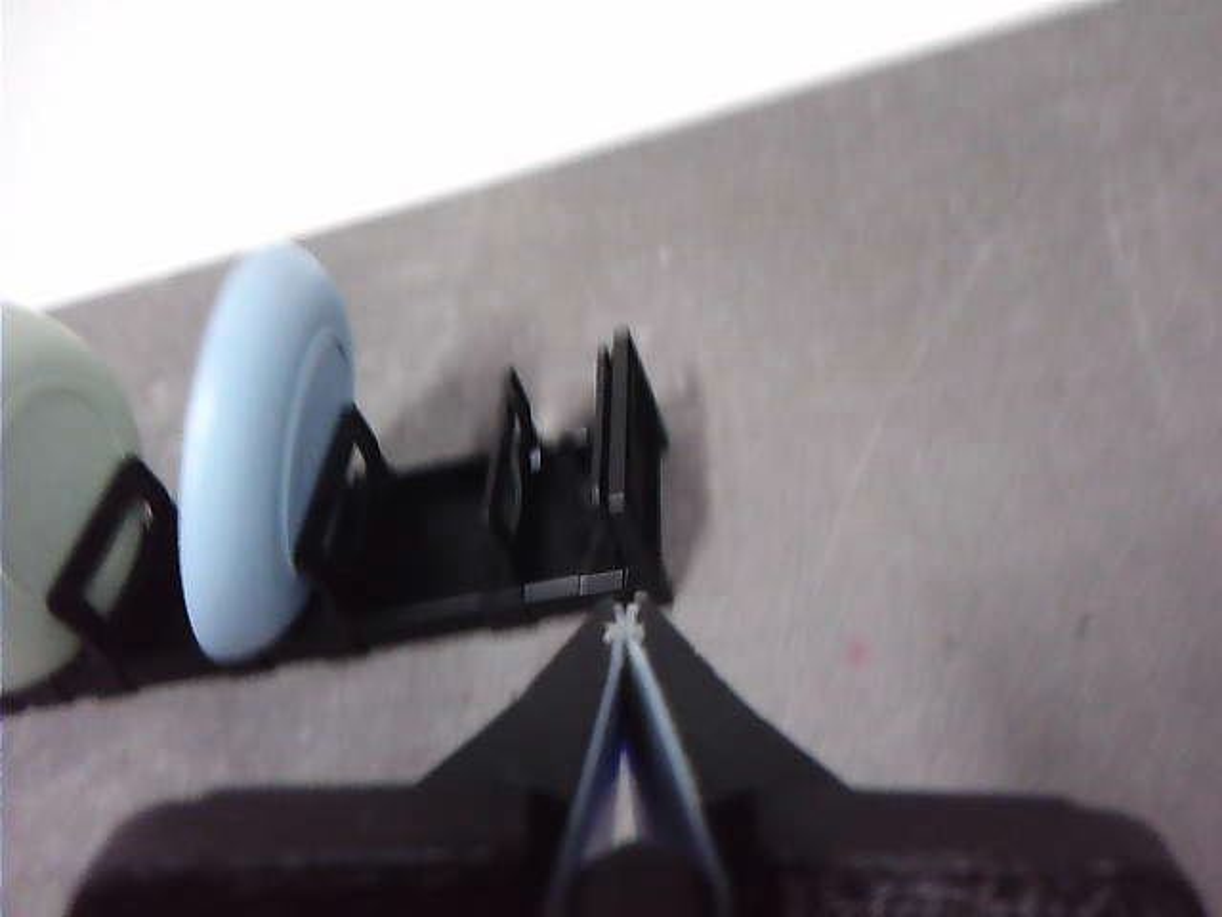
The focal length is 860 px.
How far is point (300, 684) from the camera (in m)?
0.446
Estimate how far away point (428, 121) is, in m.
0.756
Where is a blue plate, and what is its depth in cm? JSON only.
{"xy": [273, 371], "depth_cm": 35.2}
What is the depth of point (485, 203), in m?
0.757
